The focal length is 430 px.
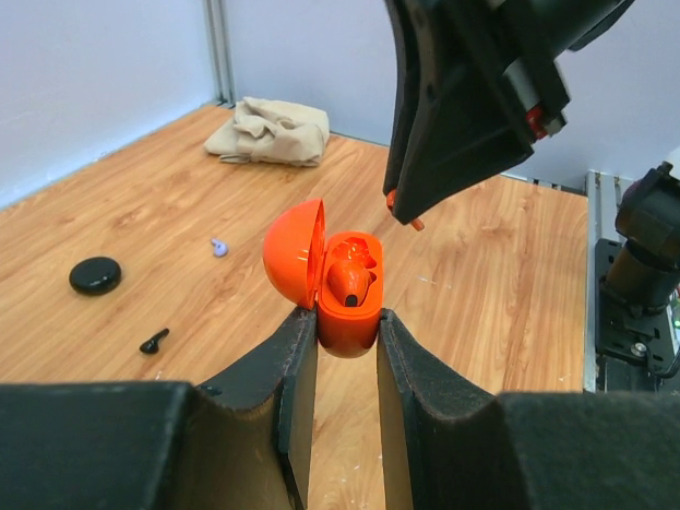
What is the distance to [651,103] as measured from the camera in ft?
2.04

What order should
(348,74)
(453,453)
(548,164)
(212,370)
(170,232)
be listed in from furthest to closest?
(348,74) > (548,164) > (170,232) > (212,370) > (453,453)

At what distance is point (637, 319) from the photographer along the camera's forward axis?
436mm

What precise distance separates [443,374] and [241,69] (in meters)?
0.92

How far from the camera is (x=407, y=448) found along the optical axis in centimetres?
6.4

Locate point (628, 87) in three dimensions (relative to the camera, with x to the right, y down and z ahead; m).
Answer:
(0.429, -0.248, 0.621)

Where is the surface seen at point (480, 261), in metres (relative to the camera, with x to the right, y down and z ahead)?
(0.172, 0.008, 0.516)

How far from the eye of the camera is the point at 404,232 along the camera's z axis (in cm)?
55.3

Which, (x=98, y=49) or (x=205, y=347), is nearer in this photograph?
(x=205, y=347)

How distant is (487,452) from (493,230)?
0.56 meters

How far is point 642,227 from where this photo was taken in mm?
393

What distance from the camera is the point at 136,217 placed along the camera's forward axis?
556 millimetres

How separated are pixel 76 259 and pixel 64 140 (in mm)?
255

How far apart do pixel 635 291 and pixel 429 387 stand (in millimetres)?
464

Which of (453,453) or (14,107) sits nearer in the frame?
(453,453)

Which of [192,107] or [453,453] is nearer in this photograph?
[453,453]

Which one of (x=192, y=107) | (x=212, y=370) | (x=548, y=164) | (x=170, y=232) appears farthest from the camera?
(x=192, y=107)

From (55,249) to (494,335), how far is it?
0.50m

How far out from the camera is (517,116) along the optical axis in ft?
0.66

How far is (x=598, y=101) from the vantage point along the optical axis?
2.121ft

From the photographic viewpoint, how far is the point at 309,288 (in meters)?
0.12

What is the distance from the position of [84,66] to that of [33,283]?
1.173 ft

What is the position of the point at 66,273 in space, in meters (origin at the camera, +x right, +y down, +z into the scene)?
(-0.302, 0.021, 0.471)
